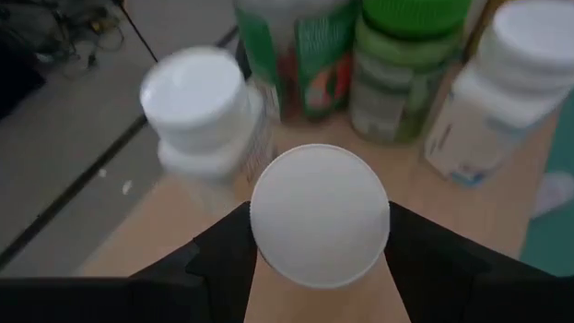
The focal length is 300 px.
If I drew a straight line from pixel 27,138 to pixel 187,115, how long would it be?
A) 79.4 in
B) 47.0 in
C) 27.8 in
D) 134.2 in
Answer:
A
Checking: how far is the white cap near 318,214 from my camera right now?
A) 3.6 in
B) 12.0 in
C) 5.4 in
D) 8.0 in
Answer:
A
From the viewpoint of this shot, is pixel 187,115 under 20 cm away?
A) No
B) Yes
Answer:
B
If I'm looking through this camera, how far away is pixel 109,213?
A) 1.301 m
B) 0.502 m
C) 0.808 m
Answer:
A
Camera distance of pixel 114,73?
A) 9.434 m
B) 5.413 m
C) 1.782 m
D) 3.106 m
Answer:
C
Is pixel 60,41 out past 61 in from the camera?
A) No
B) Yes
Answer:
B
